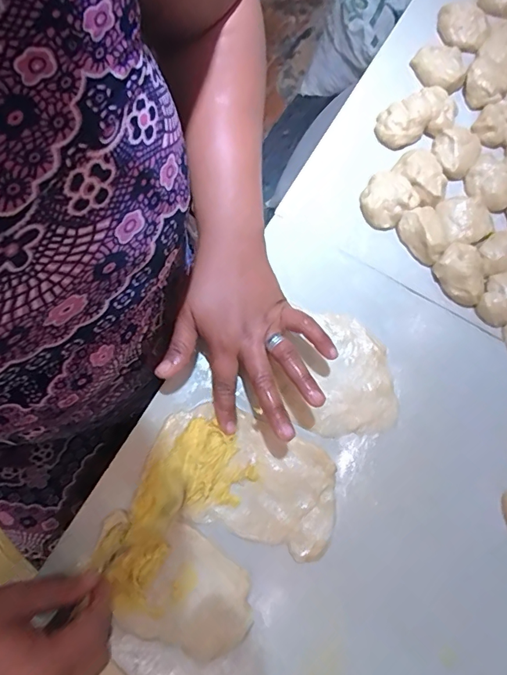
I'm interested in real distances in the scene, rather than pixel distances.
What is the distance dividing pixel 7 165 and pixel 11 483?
1.354ft

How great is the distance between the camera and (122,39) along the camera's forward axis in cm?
21.5

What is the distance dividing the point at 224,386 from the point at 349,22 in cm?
160.2

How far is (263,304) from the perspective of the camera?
373 millimetres

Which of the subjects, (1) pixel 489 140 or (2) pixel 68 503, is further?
(2) pixel 68 503

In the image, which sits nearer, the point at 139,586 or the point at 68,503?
the point at 139,586

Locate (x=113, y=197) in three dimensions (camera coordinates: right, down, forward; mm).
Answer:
(-73, -72, 236)

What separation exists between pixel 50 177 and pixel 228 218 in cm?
17.4

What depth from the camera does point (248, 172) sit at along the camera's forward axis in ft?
1.225

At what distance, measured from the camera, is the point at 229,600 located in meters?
0.361

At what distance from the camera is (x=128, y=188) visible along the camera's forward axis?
0.240 meters

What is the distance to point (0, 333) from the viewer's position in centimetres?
23.5

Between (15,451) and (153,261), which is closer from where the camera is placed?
(153,261)

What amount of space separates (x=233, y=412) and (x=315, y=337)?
93 mm

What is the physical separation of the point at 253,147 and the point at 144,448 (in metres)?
0.271

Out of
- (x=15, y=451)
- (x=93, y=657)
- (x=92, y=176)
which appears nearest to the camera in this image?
(x=92, y=176)

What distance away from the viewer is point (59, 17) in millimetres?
185

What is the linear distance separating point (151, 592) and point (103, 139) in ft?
1.078

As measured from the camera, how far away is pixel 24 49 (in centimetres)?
18.2

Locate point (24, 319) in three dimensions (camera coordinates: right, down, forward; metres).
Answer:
(-0.120, -0.010, 0.239)

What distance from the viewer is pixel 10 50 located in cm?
17.9

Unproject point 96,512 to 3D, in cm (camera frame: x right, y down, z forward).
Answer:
(-12.8, 14.3, 37.1)

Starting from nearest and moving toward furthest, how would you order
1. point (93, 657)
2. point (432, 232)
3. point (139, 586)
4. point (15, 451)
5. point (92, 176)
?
point (92, 176) < point (93, 657) < point (139, 586) < point (432, 232) < point (15, 451)
